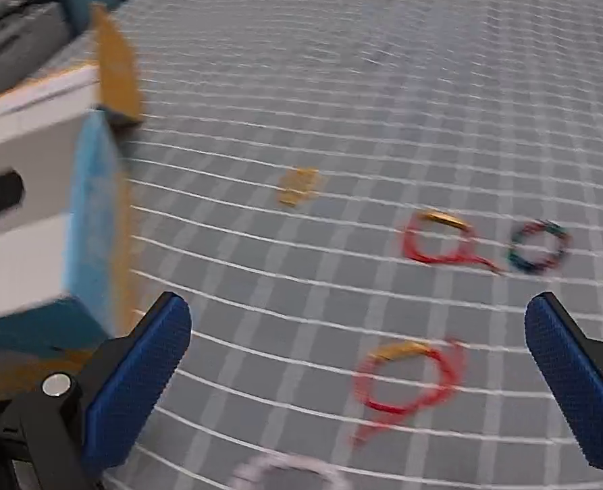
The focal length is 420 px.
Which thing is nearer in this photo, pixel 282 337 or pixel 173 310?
pixel 173 310

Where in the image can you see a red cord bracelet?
(409, 382)

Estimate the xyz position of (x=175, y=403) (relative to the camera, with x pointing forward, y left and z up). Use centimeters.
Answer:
(30.4, 10.2, -12.7)

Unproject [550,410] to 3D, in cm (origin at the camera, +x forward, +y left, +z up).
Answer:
(25.1, -17.6, -13.1)

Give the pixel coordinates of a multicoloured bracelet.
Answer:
[539, 247]

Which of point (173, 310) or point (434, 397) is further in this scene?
point (434, 397)

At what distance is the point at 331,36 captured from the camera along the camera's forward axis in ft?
2.386

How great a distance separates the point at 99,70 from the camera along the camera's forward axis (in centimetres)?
38.2

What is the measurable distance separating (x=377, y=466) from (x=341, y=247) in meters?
0.199

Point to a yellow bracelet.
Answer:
[299, 186]

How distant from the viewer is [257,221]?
1.375ft

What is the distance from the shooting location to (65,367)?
0.295m

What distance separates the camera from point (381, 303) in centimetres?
33.7

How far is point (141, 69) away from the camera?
0.740m

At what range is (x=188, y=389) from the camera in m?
0.311

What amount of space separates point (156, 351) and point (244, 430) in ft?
0.711

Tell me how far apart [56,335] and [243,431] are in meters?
0.151

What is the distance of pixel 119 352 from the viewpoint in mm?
88

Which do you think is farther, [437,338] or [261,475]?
[437,338]

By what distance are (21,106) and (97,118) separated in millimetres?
335
